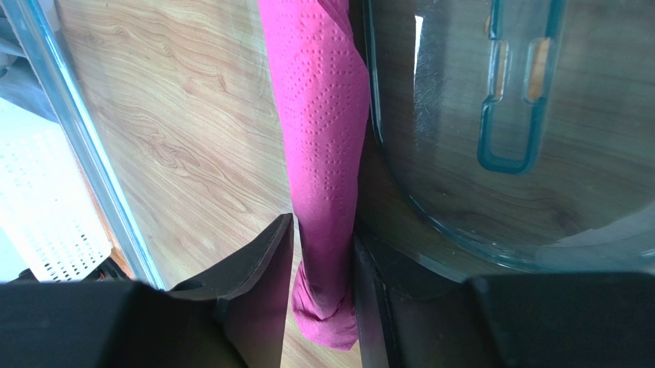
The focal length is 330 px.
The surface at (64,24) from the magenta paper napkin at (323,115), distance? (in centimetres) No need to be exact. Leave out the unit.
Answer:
33
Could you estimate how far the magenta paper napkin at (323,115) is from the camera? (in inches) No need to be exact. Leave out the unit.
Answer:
4
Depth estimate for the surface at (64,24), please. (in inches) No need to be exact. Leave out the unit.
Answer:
12
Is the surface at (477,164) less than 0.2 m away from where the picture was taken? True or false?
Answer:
True
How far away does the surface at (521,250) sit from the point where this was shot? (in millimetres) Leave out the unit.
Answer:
107
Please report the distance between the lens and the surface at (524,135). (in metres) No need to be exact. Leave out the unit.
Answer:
0.09
